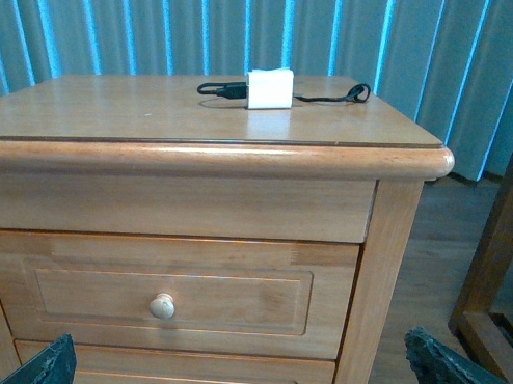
Question: Is the gap between the fingertips and the knob seen at (162, 308) smaller than 14 cm? Answer yes or no.
Answer: No.

Question: Is the gap between the fingertips and the white charger block smaller than 30 cm? Answer yes or no.
Answer: No.

Question: Is the gap between the fingertips and the wooden nightstand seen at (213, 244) smaller than 15 cm? Answer yes or no.
Answer: No.

Question: Is the gap between the fingertips and the drawer seen at (245, 298) smaller than 20 cm? Answer yes or no.
Answer: No.

